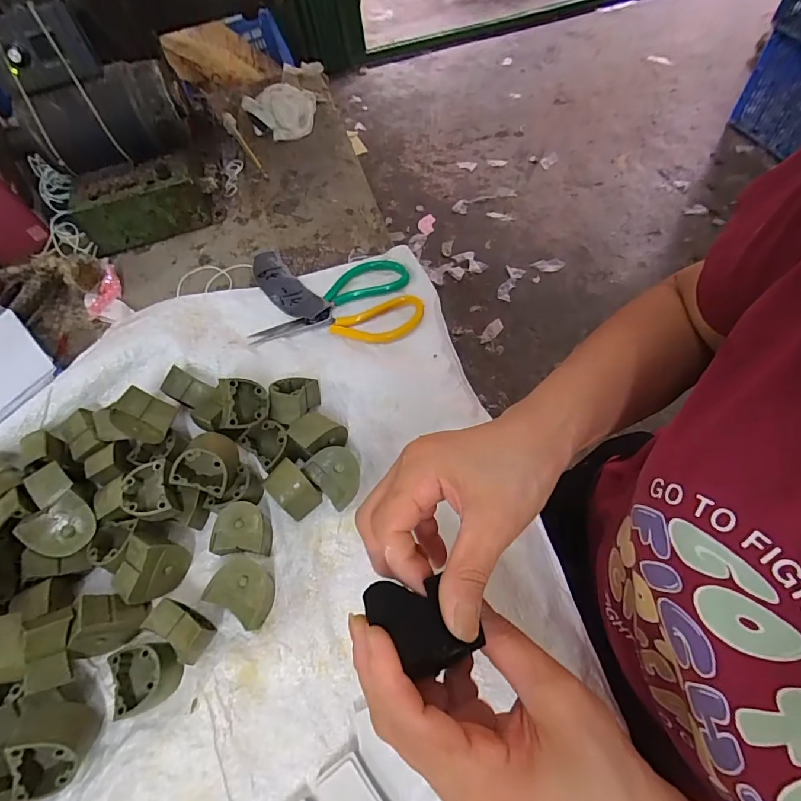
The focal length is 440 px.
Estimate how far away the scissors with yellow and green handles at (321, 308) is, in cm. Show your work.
Endpoints: (268, 299), (419, 299)
Physical size ~ 17.2 cm
Size in pixels = 419 - 268 = 151 px
Depth = focal length * physical size / size in pixels = 440 * 17.2 / 151 = 50.1 cm
